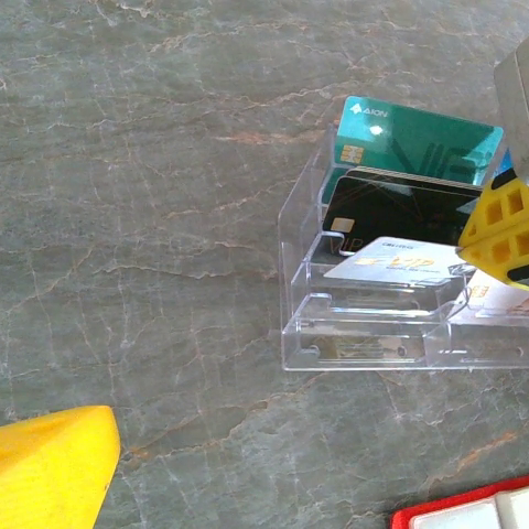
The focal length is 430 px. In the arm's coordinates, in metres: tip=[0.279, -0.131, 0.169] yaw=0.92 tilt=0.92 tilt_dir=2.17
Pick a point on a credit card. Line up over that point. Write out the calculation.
Credit card: pixel (381, 135)
Going straight down, the gripper lands at: (215, 441)
Gap right in the image ≈ 0.053 m
Gap up in the image ≈ 0.137 m
Image right, in the arm's axes = (cos(yaw), sin(yaw)) = (cos(0.92), sin(0.92)) = (0.606, 0.796)
Image up, in the arm's axes = (-sin(yaw), cos(yaw)) = (-0.796, 0.606)
Move = gap right * image right + gap up * image up = 0.053 * (0.606, 0.796) + 0.137 * (-0.796, 0.606) = (-0.077, 0.125) m
Goal = tip + move = (0.279, -0.131) + (-0.077, 0.125) = (0.202, -0.006) m
Length of the move = sqrt((-0.077)^2 + 0.125^2) = 0.147 m
Already lined up (within 0.02 m)? 0.147 >= 0.02, so no
